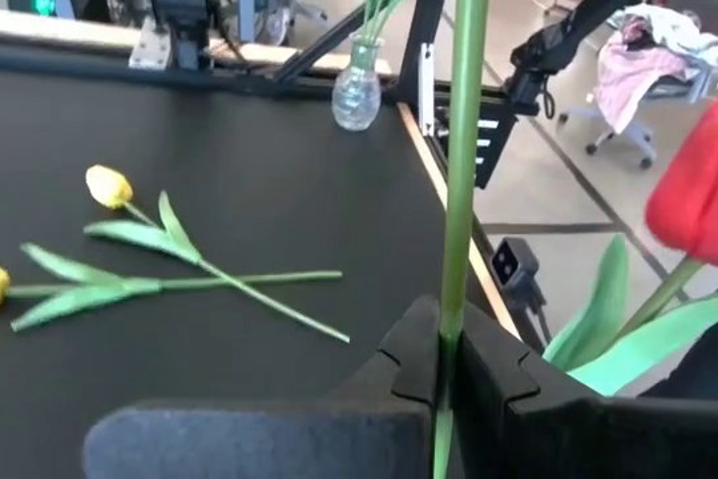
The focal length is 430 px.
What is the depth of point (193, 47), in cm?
64.1
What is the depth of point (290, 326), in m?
0.401
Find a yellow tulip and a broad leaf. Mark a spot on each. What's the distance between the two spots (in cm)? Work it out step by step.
Yellow tulip: pixel (111, 188), depth: about 44.0 cm
Broad leaf: pixel (128, 232), depth: about 42.0 cm
Difference in the image plane: about 5.5 cm
Depth difference = 44.0 - 42.0 = 2.0 cm
Distance = sqrt(difference in the image plane^2 + depth difference^2) = sqrt(5.5^2 + 2.0^2) = 5.9 cm
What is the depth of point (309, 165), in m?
0.583
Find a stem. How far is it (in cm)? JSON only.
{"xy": [278, 306], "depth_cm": 41.0}
